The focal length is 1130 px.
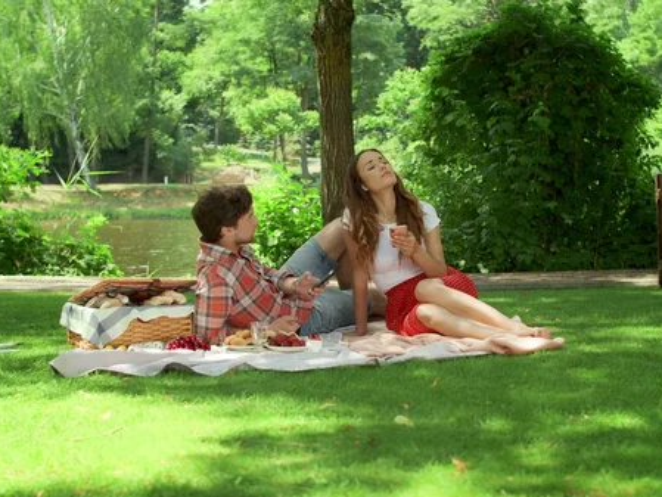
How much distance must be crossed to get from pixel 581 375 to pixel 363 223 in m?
1.85

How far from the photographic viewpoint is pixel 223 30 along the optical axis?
5532cm

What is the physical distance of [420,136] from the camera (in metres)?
12.1

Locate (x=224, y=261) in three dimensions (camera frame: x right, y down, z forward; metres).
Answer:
(-0.59, 0.07, 6.27)

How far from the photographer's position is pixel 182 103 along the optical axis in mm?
50204

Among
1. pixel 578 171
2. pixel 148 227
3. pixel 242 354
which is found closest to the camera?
pixel 242 354

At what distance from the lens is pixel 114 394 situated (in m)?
4.91

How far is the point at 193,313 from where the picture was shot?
6.41m

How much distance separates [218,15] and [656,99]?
1831 inches

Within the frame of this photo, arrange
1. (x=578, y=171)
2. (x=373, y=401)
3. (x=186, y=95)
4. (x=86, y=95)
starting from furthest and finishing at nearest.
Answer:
(x=186, y=95) > (x=86, y=95) > (x=578, y=171) > (x=373, y=401)

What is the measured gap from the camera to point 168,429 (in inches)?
164

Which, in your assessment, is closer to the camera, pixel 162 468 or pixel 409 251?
pixel 162 468

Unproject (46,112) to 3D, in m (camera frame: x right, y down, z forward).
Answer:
(-10.62, -5.06, 42.61)

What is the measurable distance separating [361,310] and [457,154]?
549 centimetres

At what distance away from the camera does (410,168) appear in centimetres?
1238

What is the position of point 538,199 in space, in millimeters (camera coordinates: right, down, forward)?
(2042, -478, 11058)

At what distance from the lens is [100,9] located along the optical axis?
137ft

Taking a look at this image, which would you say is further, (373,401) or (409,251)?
(409,251)

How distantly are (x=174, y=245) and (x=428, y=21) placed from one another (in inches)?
1275

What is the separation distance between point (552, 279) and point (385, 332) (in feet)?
11.7

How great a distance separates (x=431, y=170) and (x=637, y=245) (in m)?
2.34

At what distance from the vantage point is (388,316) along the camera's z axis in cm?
658
